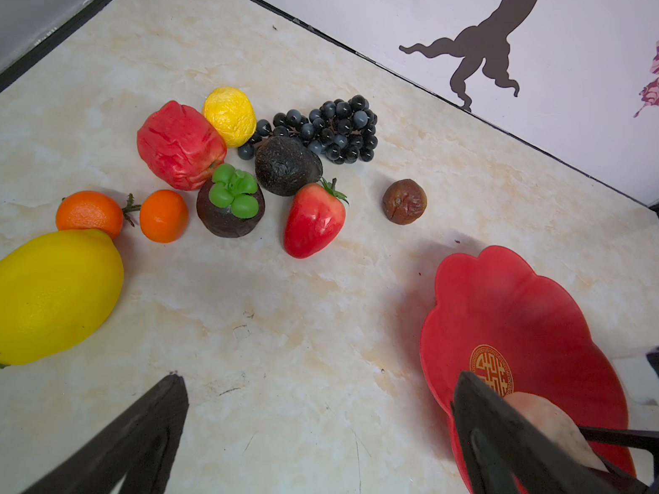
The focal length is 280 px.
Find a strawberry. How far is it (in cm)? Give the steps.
Location: (316, 218)
Edge pixels: (306, 257), (326, 181)
Span in pixels = √((326 - 306)² + (257 - 181)²) = 79 px
Real span ≈ 7.7 cm
Depth = focal length × real span / span in pixels = 280 × 7.7 / 79 = 27.3 cm
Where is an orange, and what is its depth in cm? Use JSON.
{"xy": [162, 213], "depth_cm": 23.5}
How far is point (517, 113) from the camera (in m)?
0.577
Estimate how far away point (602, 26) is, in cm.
45.4
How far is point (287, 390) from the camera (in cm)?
24.3
